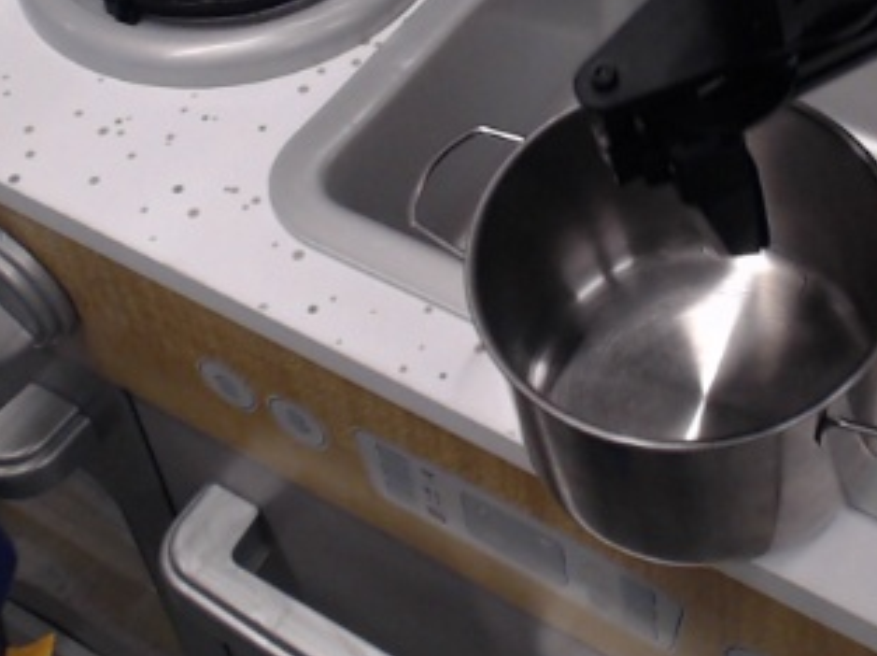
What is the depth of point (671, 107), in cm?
33.0
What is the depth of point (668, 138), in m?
0.331
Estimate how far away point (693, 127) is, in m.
0.331
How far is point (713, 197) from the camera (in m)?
0.342
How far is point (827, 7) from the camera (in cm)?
31.9
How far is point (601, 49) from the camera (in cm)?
32.8
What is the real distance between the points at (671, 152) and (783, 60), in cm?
2.9
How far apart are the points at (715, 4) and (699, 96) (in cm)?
1.8
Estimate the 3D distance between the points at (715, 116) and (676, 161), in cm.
1.2
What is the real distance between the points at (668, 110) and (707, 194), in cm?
2.2
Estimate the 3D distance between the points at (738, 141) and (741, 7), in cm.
2.6
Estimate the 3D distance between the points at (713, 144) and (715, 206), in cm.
2.0
